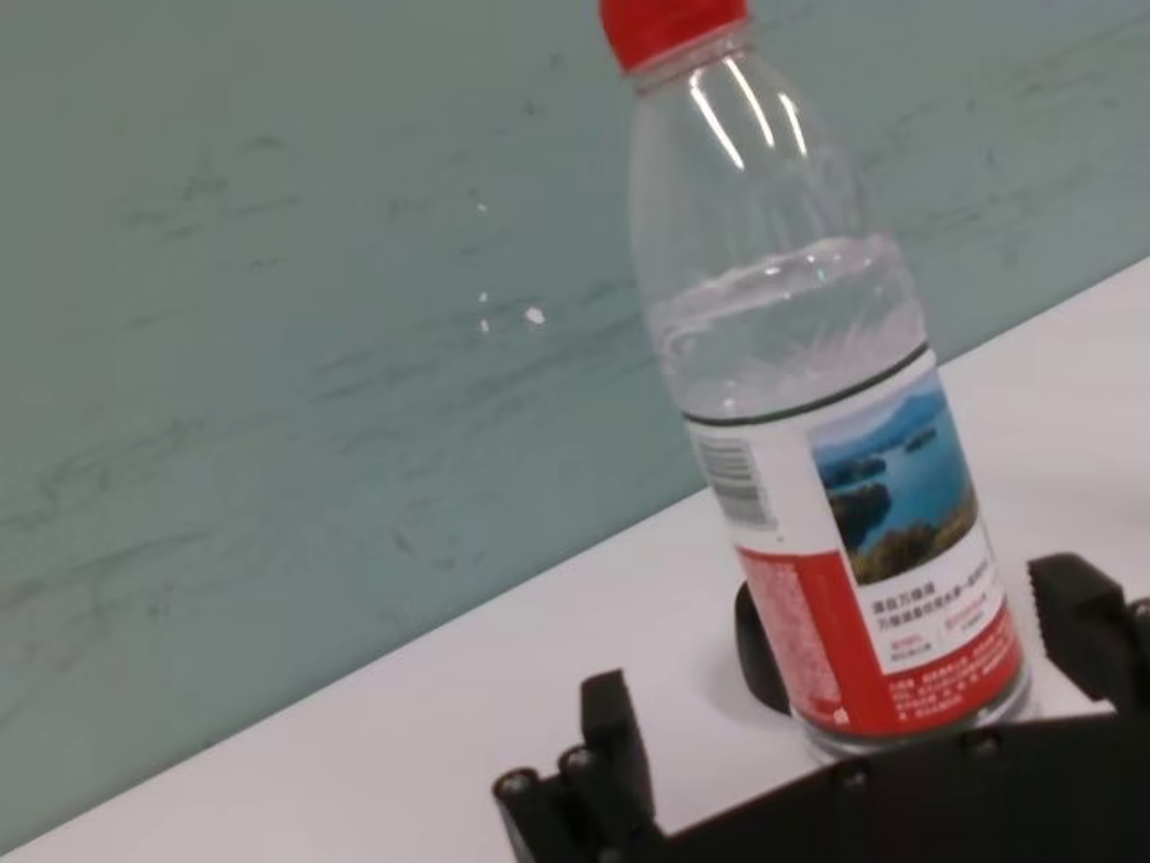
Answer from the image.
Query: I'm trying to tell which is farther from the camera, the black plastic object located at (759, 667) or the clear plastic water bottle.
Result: Looks like the black plastic object.
